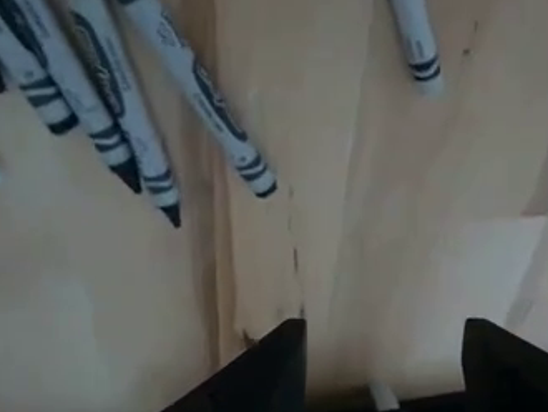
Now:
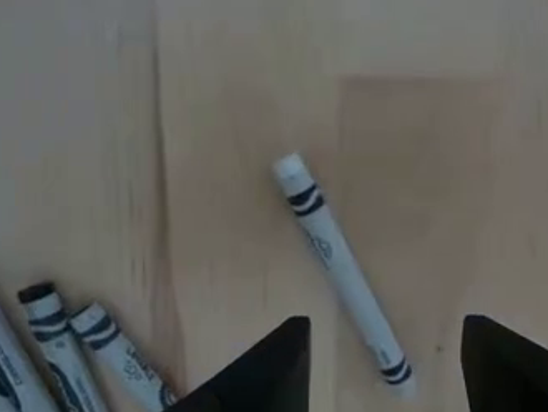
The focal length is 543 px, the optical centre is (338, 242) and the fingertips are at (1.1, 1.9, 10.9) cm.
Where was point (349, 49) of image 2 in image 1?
out of view
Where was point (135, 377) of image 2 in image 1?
[168, 43]
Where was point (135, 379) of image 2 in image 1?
[168, 45]
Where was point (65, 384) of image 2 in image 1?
[94, 42]
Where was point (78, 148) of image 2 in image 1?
out of view
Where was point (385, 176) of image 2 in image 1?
out of view
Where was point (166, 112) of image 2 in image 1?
out of view
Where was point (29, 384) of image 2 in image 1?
[53, 37]
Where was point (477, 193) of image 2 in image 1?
out of view
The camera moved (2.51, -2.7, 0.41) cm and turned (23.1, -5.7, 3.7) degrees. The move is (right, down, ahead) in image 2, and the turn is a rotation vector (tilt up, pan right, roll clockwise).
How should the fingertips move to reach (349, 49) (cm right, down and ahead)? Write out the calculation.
Match in image 1: out of view, so can't triangulate
Estimated depth ≈ 14.5 cm
Right of the camera = (x - centre x) * depth / focal length = (349 - 338) * 14.5 / 543 = 0.3 cm
Down from the camera = (y - centre y) * depth / focal length = (49 - 242) * 14.5 / 543 = -5.2 cm
Offset = (right, down, depth) - fingertips = (0.3, -5.2, 14.5) - (1.1, 1.9, 10.9) = (-0.8, -7.1, 3.6) cm
Would closing now pinch that exact spot? no
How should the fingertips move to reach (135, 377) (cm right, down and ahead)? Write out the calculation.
Match in image 1: (168, 43)
Lens distortion: small
Without the rotation = (168, 43) rotated by (-23.1, 5.7, -3.7) degrees = (229, 281)
Shift in y = 281 - 377 = -96 px
Pixels from centre = 281 - 242 = 39 px
Depth = (focal length * move down - pixels from centre * move ahead) / shift = (543 * (-2.7) - 39 * 0.41) / (-96) = (-1466.1 - 15.99) / (-96) = -1482.09 / (-96) = 15.4 cm
Right of the camera = (x - centre x) * depth / focal length = (135 - 338) * 15.4 / 543 = -5.8 cm
Down from the camera = (y - centre y) * depth / focal length = (377 - 242) * 15.4 / 543 = 3.8 cm
Offset = (right, down, depth) - fingertips = (-5.8, 3.8, 15.4) - (1.1, 1.9, 10.9) = (-6.9, 1.9, 4.5) cm
Would closing now pinch that exact spot? no
